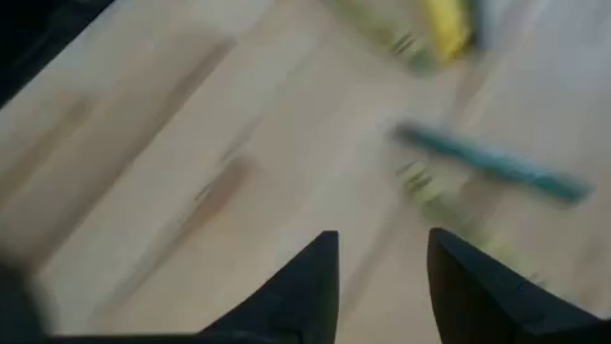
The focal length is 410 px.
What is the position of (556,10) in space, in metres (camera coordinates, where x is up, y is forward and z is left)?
(0.085, 0.203, -0.131)

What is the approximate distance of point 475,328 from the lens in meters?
0.07

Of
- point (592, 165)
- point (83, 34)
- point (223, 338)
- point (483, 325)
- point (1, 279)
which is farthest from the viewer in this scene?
point (83, 34)

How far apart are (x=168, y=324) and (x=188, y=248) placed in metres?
0.03

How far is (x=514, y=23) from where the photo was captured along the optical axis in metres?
0.20

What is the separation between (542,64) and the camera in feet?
0.63

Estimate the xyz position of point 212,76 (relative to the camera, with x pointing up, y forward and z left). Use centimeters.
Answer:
(5.1, 22.6, 4.9)

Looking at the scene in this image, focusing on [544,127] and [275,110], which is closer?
[544,127]

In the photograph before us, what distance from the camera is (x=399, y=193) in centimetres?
17.8

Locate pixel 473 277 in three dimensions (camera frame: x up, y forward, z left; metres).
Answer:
(-0.019, 0.071, -0.030)

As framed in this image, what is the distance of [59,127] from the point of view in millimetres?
230

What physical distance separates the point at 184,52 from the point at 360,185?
0.13m

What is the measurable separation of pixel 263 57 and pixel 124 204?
10.3 cm

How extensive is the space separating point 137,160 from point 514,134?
18.2 cm

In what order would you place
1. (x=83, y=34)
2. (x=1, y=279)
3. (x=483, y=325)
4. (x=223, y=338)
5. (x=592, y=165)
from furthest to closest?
(x=83, y=34) → (x=1, y=279) → (x=592, y=165) → (x=483, y=325) → (x=223, y=338)

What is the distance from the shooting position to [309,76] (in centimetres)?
21.4

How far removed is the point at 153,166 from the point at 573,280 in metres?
0.20

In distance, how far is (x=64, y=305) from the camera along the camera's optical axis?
187 millimetres

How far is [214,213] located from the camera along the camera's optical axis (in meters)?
0.19

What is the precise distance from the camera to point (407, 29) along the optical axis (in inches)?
8.45

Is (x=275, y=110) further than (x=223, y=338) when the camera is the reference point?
Yes

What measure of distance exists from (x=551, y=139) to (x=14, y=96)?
0.937ft

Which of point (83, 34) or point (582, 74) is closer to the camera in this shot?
point (582, 74)
